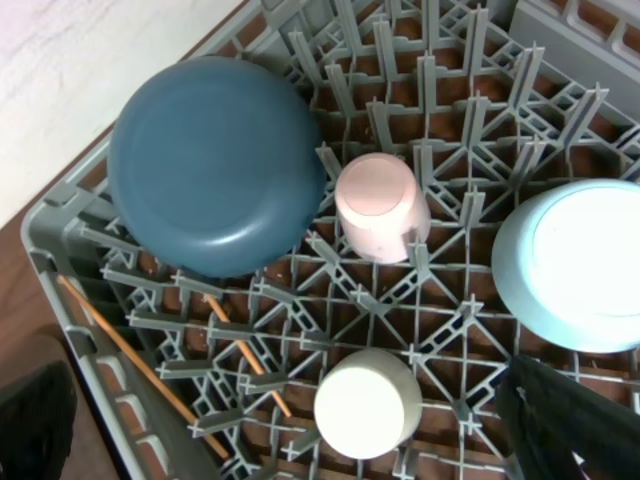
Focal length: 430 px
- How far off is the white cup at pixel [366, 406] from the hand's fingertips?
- ~20.0 cm
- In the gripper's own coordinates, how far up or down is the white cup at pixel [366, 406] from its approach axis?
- down 13.9 cm
